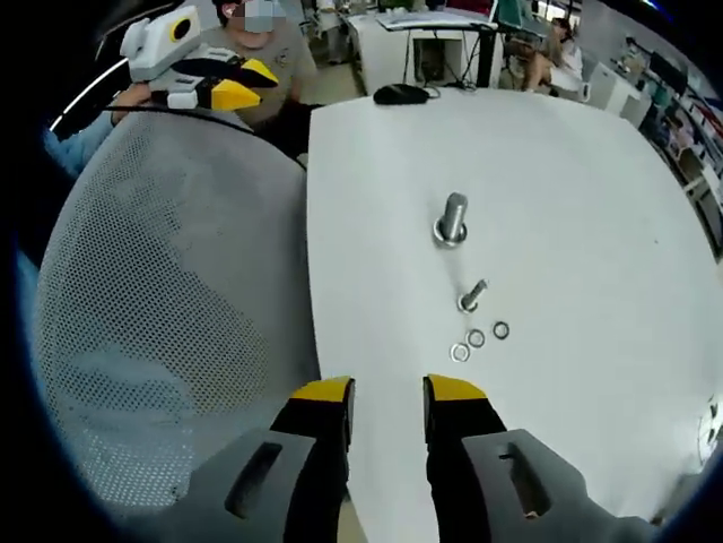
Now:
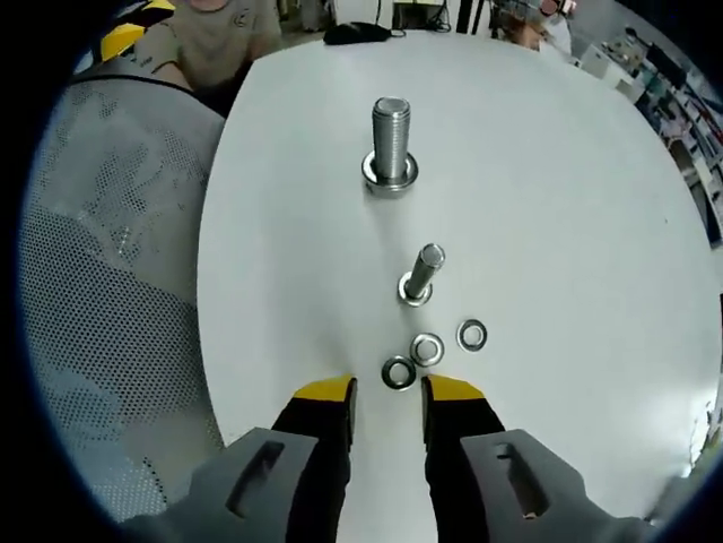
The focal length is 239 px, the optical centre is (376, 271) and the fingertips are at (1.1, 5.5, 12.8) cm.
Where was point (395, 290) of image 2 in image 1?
[456, 305]
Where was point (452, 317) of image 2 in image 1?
[488, 320]
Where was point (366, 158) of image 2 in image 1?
[434, 223]
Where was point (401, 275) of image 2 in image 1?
[458, 296]
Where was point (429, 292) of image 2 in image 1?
[475, 305]
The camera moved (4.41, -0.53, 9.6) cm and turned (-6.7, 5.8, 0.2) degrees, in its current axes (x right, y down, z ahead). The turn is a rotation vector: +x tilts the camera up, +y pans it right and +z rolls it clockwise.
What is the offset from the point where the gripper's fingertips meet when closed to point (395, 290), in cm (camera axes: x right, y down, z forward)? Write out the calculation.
In image 1: (456, 305)
Lens distortion: too large to triangulate
Estimated depth ≈ 14.2 cm
Right of the camera = (x − centre x) × depth / focal length = (395 − 376) × 14.2 / 239 = 1.1 cm
Down from the camera = (y − centre y) × depth / focal length = (290 − 271) × 14.2 / 239 = 1.1 cm
Offset = (right, down, depth) − fingertips = (1.1, 1.1, 14.2) − (1.1, 5.5, 12.8) = (0.0, -4.4, 1.4) cm
Is that point where the fingertips would close? no
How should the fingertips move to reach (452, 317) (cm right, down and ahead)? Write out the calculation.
In image 1: (488, 320)
Lens distortion: too large to triangulate
Estimated depth ≈ 13.6 cm
Right of the camera ≈ 4.5 cm
Down from the camera ≈ 2.7 cm
Offset = (right, down, depth) − fingertips = (4.5, 2.7, 13.6) − (1.1, 5.5, 12.8) = (3.4, -2.8, 0.8) cm
Is that point where the fingertips would close? no
